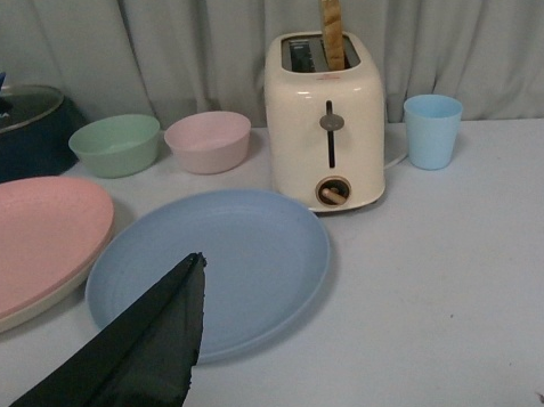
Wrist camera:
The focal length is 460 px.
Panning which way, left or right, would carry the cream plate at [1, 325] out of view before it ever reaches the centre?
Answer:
right
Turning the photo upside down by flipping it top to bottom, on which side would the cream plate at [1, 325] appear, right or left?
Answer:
left
